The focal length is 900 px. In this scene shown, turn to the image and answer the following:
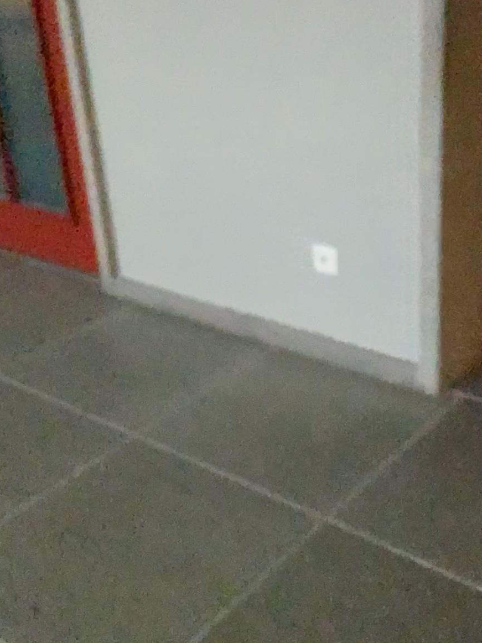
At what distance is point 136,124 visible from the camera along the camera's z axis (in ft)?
10.2

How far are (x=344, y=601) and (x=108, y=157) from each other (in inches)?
76.1

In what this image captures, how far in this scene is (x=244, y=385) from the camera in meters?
2.79

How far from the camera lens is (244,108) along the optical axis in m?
2.75

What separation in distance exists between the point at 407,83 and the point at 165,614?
4.71 feet

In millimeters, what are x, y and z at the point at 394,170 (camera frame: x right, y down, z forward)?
(425, -420, 2456)

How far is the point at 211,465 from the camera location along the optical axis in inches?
95.2

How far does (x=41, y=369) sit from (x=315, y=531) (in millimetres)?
1228

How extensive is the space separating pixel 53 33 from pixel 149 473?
1.69 metres

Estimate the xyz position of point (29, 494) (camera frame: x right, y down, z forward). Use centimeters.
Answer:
(-55, 44, 237)

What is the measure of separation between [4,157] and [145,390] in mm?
1538

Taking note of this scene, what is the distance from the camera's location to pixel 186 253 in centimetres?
318

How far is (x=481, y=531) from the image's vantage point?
6.78ft

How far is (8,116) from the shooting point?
146 inches

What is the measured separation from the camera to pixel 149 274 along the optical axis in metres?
3.36

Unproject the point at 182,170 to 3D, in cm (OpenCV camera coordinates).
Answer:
(-20, -51, 304)

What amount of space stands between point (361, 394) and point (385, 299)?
0.30m

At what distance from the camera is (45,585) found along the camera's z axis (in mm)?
2060
